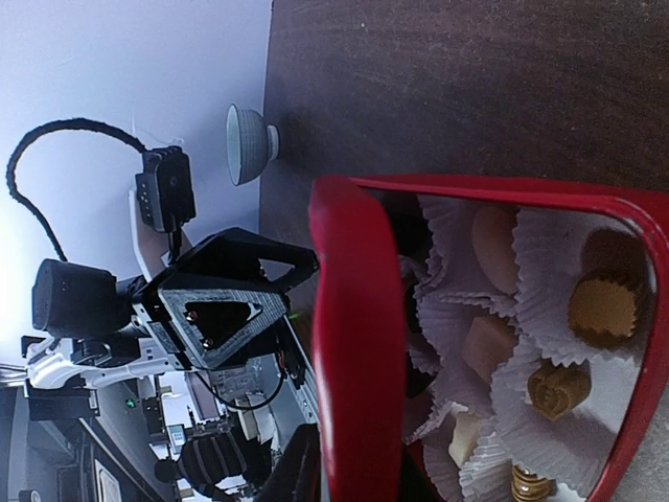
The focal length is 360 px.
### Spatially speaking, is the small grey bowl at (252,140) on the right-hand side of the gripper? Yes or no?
no

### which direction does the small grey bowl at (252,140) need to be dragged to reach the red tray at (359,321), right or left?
right

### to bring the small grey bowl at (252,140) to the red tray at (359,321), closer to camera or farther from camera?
closer

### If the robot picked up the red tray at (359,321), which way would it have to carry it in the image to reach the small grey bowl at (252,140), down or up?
up

